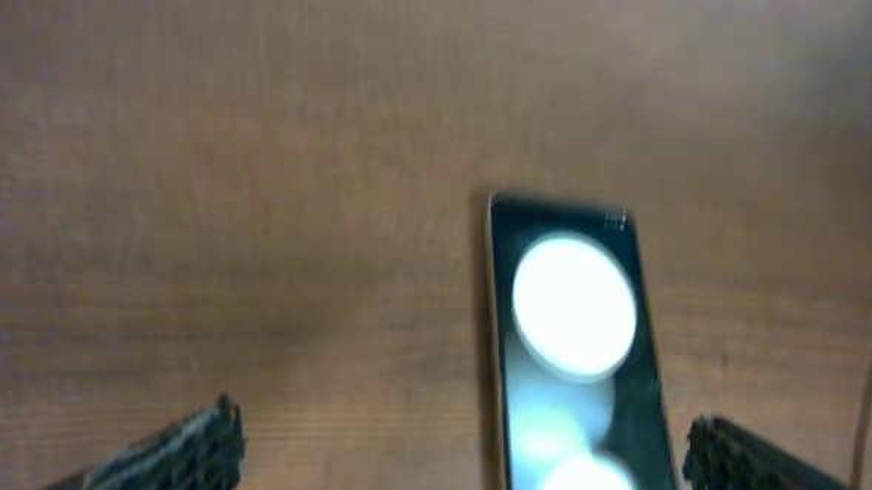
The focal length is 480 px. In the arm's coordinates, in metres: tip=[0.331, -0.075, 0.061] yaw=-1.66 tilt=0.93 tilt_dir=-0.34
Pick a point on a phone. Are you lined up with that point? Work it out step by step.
Phone: at (587, 475)
Spot straight below the gripper: (402, 457)
Error right in the image: about 0.066 m
Error up in the image: about -0.004 m
Image right, in the arm's axes = (cos(yaw), sin(yaw)) = (cos(-1.66), sin(-1.66)) = (-0.089, -0.996)
Image up, in the arm's axes = (-sin(yaw), cos(yaw)) = (0.996, -0.089)
Move = error right * image right + error up * image up = 0.066 * (-0.089, -0.996) + (-0.004) * (0.996, -0.089) = (-0.010, -0.065) m
Target = tip + move = (0.331, -0.075) + (-0.010, -0.065) = (0.321, -0.140) m
Distance to move = sqrt((-0.010)^2 + (-0.065)^2) = 0.066 m
Lined up (within 0.02 m)? 0.066 >= 0.02, so no
